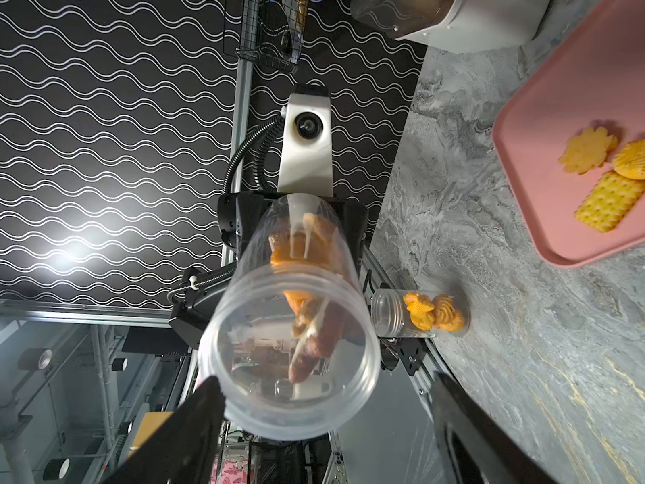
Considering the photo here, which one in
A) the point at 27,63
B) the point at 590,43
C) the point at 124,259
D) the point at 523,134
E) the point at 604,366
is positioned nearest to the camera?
the point at 604,366

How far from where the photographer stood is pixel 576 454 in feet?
0.828

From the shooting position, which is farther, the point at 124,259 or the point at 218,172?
the point at 124,259

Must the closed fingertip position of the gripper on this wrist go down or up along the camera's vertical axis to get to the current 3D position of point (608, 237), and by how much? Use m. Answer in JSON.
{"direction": "up", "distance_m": 0.053}

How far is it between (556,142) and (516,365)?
0.799 ft

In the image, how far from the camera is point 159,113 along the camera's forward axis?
1.976 feet

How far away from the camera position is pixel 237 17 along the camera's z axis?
1.821 ft

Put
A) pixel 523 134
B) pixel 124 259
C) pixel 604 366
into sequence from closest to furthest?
pixel 604 366 < pixel 523 134 < pixel 124 259

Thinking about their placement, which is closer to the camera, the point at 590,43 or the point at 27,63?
the point at 590,43

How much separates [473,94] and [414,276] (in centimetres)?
31.9

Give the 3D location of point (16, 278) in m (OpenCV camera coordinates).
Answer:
(-0.763, 0.086, 0.696)

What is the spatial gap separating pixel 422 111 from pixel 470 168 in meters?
0.221

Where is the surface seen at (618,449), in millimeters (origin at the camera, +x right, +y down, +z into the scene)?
(250, 163, 224)

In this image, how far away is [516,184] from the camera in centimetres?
33.3

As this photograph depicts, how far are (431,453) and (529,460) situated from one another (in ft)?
1.555

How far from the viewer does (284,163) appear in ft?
0.706

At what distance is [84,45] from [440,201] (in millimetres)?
748

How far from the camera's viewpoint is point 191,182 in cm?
66.8

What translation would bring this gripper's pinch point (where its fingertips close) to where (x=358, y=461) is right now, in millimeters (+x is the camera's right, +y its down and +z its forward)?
(89, 462, 586)

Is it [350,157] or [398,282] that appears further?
[350,157]

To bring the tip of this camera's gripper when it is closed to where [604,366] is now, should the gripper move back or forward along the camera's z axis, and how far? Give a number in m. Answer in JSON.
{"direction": "forward", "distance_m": 0.143}

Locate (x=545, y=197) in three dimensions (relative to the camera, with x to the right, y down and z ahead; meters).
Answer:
(0.256, -0.048, 0.302)

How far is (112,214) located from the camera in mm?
670

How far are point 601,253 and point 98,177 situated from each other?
88.1cm

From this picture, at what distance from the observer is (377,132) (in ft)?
2.335

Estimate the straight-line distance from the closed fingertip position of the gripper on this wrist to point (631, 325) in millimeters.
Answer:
290

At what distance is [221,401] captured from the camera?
3.53 inches
